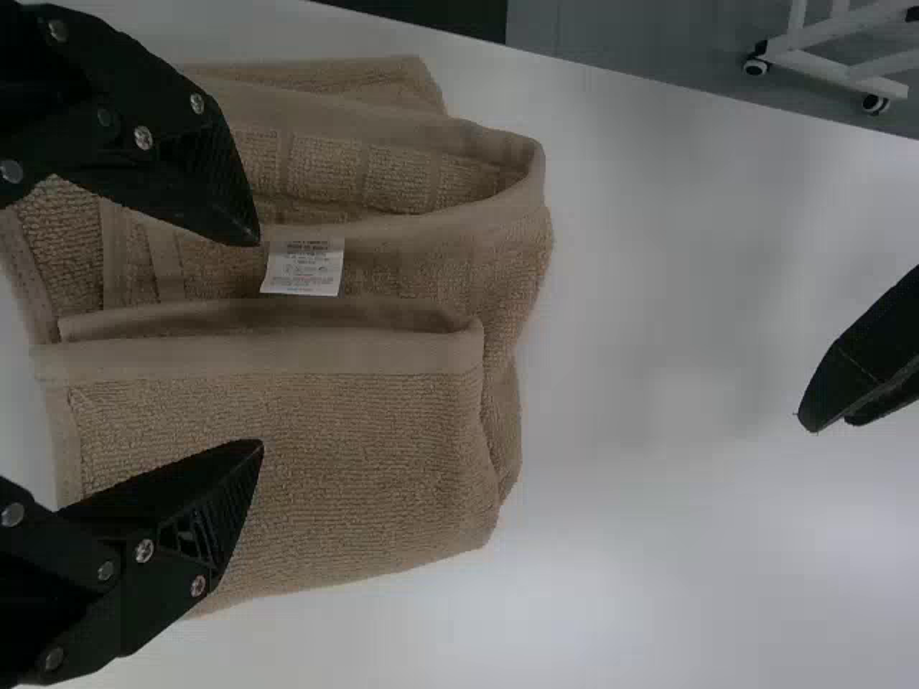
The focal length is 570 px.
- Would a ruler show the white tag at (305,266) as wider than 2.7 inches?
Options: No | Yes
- No
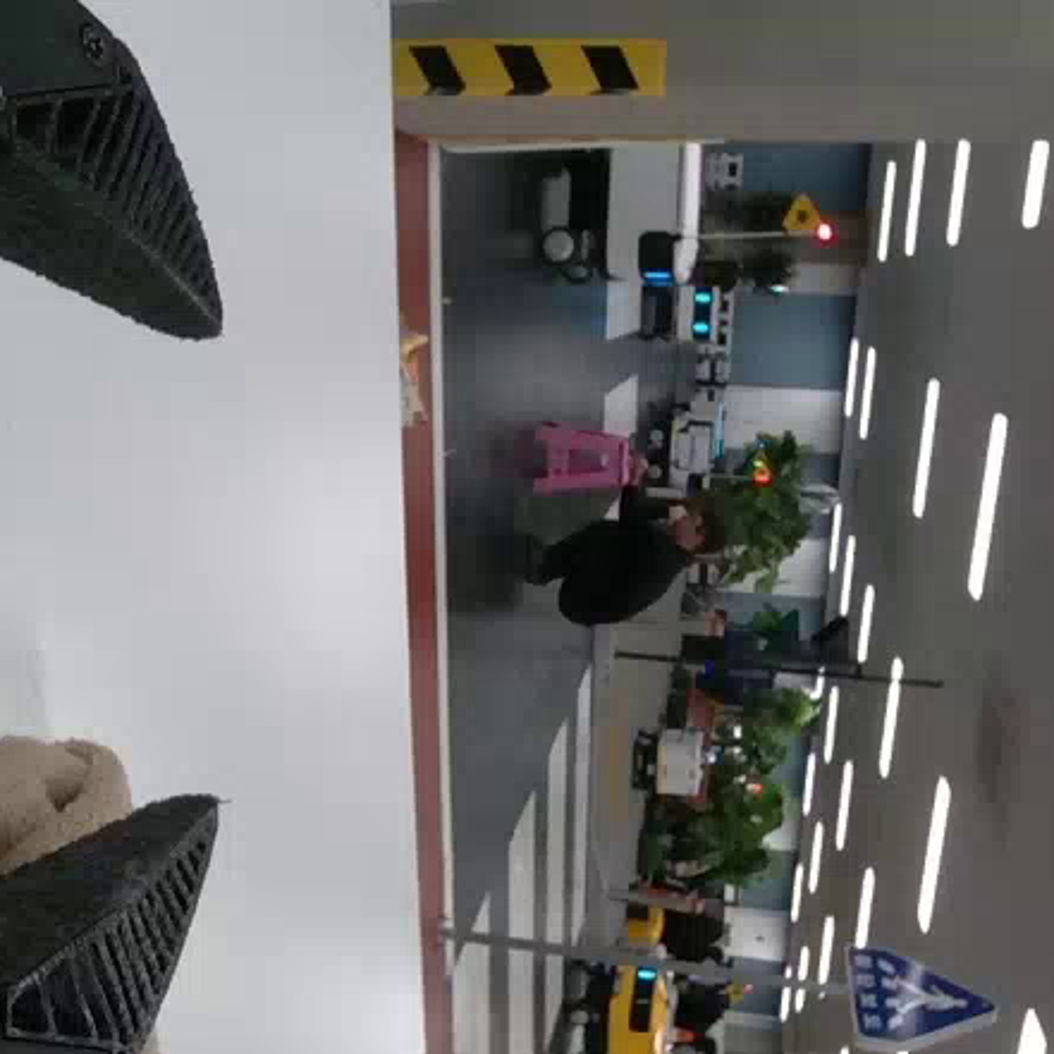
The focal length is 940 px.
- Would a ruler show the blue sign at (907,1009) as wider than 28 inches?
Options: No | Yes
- No
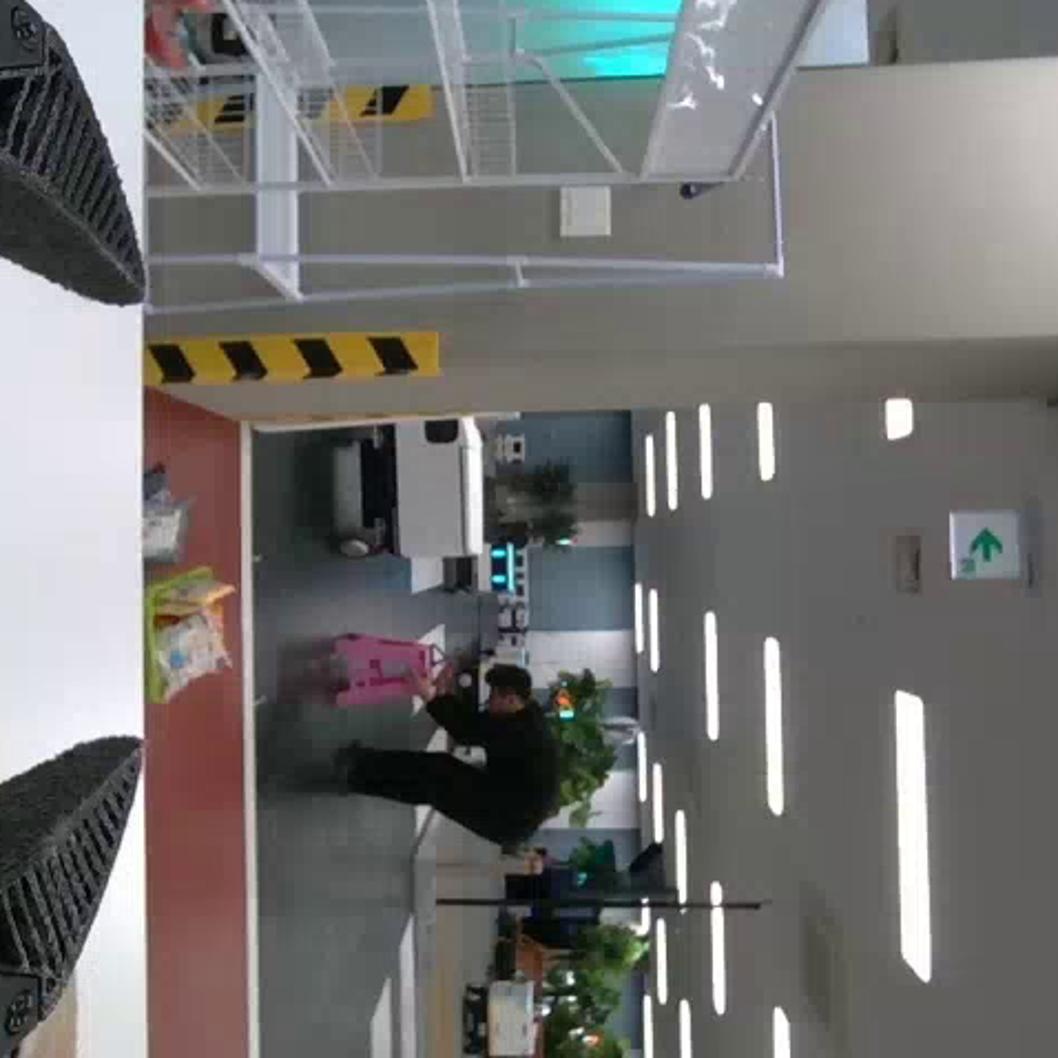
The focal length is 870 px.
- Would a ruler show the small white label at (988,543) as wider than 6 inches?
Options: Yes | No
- Yes
